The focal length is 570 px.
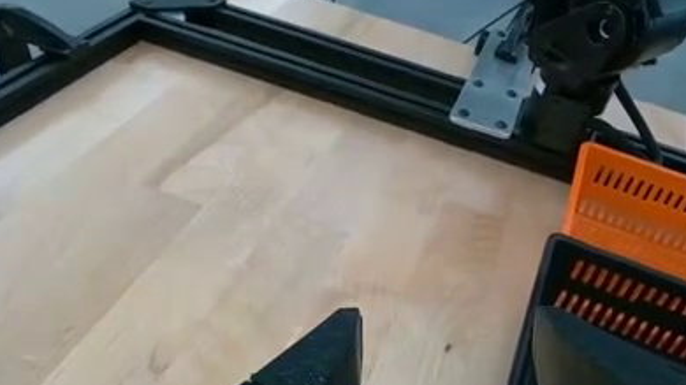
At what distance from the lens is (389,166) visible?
1.389 feet

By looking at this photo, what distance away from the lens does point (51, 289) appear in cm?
31.1

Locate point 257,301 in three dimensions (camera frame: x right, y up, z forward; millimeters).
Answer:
(-47, -61, 319)

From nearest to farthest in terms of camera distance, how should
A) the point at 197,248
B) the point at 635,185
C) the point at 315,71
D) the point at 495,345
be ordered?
the point at 495,345, the point at 197,248, the point at 635,185, the point at 315,71

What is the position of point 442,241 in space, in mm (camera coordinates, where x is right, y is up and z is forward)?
(66, -32, 370)

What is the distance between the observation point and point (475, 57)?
56.7cm

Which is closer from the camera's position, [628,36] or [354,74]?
[628,36]

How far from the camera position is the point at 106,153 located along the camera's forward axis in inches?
15.60

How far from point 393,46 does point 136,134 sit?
0.848 ft

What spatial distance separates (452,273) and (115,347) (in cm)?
19.4

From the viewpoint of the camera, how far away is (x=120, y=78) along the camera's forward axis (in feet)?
1.526

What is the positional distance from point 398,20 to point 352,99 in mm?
2248

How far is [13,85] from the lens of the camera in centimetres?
41.8

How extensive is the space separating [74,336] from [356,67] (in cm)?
31.3

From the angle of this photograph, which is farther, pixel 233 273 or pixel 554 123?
pixel 554 123

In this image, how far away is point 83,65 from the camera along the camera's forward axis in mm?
457

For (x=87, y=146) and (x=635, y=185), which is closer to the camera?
(x=635, y=185)

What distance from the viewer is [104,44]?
474 mm

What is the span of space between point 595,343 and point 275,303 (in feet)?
0.826

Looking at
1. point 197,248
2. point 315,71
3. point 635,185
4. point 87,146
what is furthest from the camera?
point 315,71

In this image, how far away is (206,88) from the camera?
469 millimetres

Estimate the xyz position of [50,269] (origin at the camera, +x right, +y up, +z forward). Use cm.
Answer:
(-15.8, -4.2, 32.0)

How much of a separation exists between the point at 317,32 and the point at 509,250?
0.901 feet
